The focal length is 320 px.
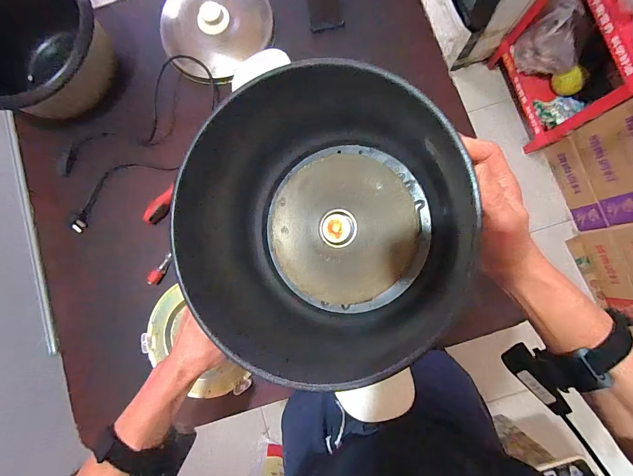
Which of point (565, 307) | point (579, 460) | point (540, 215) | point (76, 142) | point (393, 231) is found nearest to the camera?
point (565, 307)

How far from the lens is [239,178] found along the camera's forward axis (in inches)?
16.61

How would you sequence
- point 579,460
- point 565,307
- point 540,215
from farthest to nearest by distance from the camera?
point 540,215 > point 579,460 > point 565,307

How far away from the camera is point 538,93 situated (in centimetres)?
123.4

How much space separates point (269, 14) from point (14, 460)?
4.187 ft

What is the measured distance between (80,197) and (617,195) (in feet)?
5.207

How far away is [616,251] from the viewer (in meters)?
1.171

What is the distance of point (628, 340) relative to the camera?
0.299m

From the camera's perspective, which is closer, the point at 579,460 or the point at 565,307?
the point at 565,307

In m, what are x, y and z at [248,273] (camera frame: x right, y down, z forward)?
(-0.089, 0.046, 0.421)

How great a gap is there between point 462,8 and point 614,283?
45.37 inches

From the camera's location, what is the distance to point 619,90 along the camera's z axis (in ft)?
3.100

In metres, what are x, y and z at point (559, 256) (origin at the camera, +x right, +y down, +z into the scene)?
(1.023, 0.075, 1.384)

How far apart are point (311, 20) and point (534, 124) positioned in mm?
1014

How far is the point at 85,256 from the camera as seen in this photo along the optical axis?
2.280 ft

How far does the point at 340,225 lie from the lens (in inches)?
15.90

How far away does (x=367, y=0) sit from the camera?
71.2 cm

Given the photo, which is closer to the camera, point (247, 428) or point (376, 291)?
point (376, 291)

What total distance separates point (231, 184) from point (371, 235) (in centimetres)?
19.1

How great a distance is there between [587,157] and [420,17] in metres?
0.902

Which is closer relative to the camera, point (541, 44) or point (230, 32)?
point (230, 32)

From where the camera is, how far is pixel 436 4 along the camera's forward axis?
1.294 m

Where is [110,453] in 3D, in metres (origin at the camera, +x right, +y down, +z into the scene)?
(-0.215, 0.223, 0.337)
